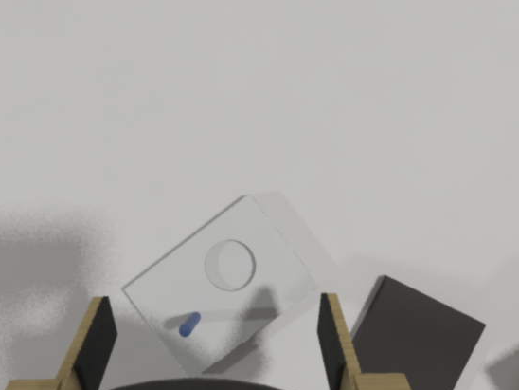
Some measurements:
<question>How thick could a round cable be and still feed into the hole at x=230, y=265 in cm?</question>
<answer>2.4 centimetres</answer>
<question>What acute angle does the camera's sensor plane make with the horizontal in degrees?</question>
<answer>3°</answer>
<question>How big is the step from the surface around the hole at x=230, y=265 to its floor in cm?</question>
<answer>0.4 centimetres</answer>
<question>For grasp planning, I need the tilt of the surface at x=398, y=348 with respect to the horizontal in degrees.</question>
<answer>0°</answer>
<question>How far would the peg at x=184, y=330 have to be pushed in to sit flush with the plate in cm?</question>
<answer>2.1 centimetres</answer>
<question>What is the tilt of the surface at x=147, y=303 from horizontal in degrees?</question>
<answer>0°</answer>
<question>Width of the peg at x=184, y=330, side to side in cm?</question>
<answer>0.5 centimetres</answer>
